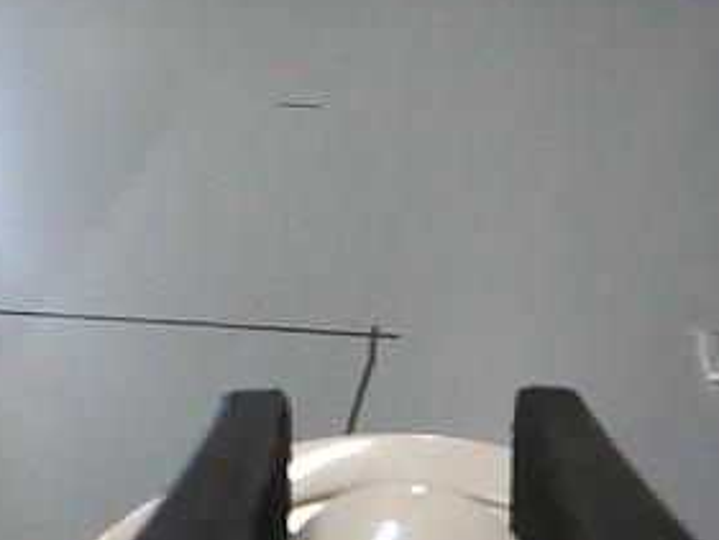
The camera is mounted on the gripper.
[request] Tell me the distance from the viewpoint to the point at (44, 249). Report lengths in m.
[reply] 2.068 m or so.
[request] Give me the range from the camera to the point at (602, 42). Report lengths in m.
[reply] 2.634 m from the camera.
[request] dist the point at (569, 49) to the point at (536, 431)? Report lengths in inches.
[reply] Roughly 101.9 in in a straight line.
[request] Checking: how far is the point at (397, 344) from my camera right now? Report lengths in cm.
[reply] 180.1 cm or so.
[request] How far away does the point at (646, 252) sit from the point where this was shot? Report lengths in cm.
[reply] That's 196.3 cm.
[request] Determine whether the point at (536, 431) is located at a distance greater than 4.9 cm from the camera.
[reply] Yes
